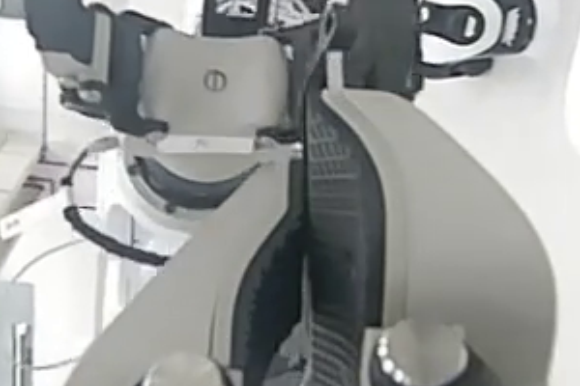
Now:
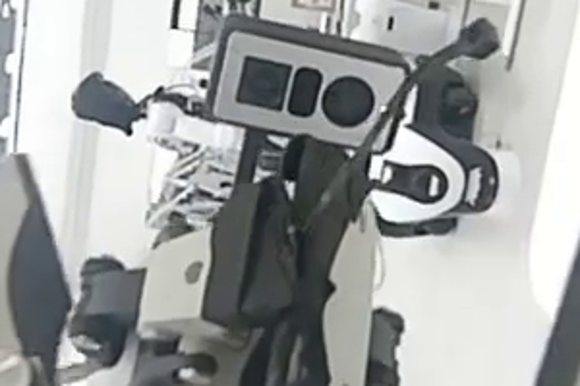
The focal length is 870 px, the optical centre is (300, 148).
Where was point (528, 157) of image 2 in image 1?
out of view
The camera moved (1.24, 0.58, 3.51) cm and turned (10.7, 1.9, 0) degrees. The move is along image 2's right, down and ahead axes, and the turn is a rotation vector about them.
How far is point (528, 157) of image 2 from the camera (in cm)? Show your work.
Match in image 1: out of view, so can't triangulate
Estimated depth ≈ 257.6 cm
